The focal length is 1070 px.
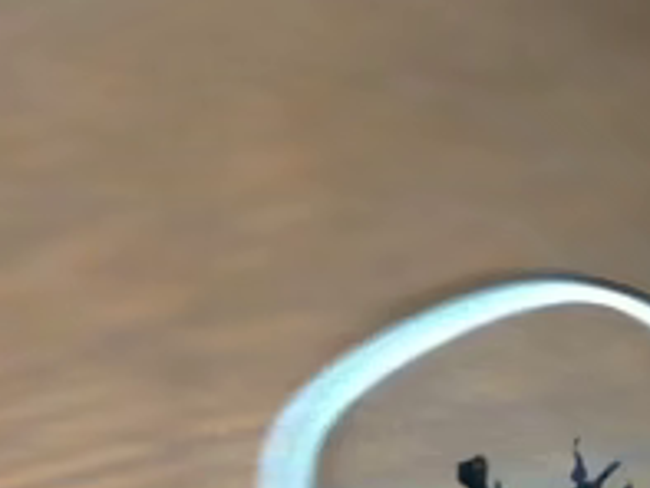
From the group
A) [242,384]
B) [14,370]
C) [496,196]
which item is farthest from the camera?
[14,370]

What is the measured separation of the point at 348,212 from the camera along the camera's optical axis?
0.726 ft

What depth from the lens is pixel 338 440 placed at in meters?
0.221

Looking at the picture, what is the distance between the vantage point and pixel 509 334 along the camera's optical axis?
0.207m

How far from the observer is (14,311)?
252 mm

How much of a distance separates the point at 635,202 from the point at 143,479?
0.119m

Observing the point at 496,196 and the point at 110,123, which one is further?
the point at 110,123

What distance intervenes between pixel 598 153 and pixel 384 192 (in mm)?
44

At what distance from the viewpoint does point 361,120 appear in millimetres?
221

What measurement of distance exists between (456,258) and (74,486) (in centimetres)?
9.9

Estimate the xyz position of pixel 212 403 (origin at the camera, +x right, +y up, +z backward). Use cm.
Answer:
(-2.2, -3.3, -23.2)

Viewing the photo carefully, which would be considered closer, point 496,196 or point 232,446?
point 496,196

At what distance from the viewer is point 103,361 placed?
0.795 ft

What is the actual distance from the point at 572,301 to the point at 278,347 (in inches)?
2.45

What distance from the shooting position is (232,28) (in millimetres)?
232

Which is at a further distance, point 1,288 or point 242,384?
point 1,288

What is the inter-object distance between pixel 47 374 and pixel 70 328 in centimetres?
1.2

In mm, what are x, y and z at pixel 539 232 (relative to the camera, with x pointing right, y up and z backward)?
(42, 2, -205)

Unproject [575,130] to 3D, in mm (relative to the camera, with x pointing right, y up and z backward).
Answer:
(49, 22, -203)

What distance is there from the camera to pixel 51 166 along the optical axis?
249 millimetres

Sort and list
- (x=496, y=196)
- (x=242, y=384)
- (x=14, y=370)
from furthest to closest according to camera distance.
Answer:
(x=14, y=370) → (x=242, y=384) → (x=496, y=196)

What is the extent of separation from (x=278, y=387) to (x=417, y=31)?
78 millimetres

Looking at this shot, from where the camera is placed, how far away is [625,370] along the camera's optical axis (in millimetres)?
198
